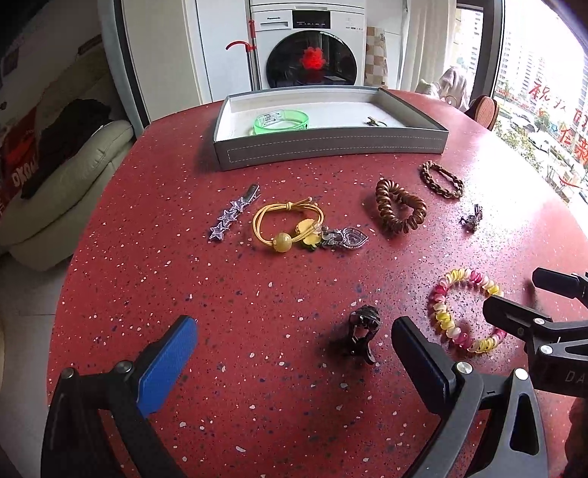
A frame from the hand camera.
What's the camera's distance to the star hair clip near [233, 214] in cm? 18
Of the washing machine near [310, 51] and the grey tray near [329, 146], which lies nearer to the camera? grey tray
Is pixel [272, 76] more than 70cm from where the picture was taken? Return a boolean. true
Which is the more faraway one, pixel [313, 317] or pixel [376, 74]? pixel [376, 74]
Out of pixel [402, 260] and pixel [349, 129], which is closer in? pixel [402, 260]
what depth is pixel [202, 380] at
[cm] 11
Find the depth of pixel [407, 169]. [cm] 23
